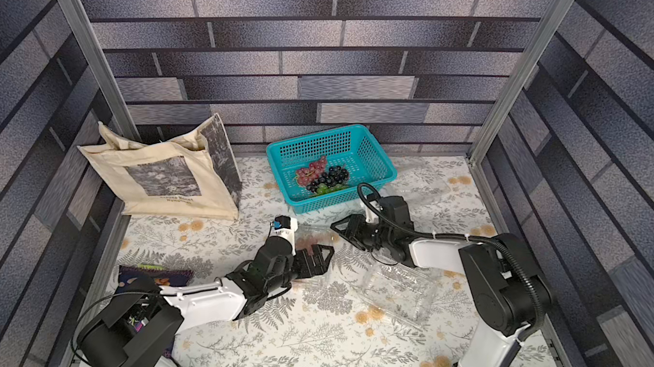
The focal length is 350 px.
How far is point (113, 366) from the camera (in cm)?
43.6
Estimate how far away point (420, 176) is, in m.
1.178
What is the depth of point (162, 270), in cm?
93.5
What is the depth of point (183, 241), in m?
1.020
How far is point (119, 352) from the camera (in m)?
0.445
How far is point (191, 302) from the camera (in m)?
0.527
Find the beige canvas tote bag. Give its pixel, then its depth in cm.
(197, 174), 94.8 cm
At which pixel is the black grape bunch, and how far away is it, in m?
(334, 175), 1.128 m
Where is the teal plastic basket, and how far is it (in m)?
(313, 171), 1.147 m
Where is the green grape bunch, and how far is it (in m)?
(322, 189), 1.083 m
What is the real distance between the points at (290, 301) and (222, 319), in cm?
32.8
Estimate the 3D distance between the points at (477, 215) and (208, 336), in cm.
85.6
